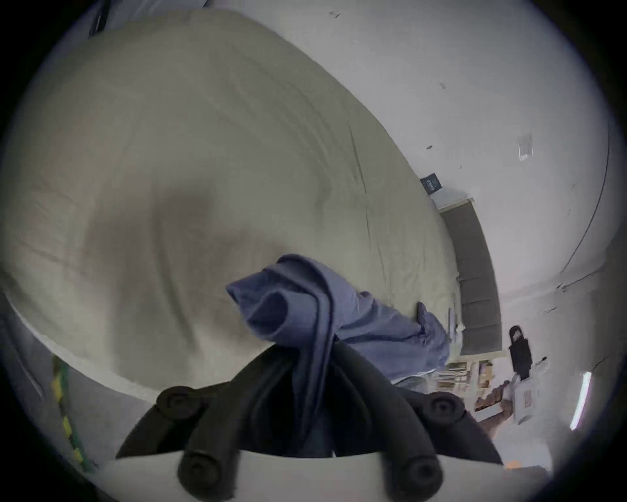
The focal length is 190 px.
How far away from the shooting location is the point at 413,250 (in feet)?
1.652

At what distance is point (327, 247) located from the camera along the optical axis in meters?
0.247

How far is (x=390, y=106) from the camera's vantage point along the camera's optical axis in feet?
2.559

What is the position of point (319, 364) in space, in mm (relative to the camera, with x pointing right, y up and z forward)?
(3, -56, 81)

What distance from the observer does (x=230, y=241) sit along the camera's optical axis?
0.162m

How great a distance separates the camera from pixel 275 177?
215 millimetres

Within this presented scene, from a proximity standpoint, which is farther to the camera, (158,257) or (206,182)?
(206,182)

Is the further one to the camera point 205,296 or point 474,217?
point 474,217

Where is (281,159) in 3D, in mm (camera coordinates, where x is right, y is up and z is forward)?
(-43, 125, 229)

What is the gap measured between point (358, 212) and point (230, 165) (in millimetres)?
230

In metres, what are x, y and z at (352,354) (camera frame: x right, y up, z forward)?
(0.018, -0.049, 0.078)

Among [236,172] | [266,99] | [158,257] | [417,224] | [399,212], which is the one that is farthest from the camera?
[417,224]

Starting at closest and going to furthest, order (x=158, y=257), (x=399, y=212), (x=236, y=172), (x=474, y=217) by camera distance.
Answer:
(x=158, y=257) < (x=236, y=172) < (x=399, y=212) < (x=474, y=217)

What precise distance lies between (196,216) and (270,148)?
13.8 centimetres

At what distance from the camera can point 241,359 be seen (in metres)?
0.142

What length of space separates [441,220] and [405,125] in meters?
0.732

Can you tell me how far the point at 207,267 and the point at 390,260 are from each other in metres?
0.340

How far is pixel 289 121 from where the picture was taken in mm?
261

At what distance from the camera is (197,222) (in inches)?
5.65

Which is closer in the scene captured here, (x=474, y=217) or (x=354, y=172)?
(x=354, y=172)

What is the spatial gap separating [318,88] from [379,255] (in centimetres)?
50.0

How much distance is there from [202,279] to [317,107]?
1.404 ft

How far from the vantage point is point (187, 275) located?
0.129m
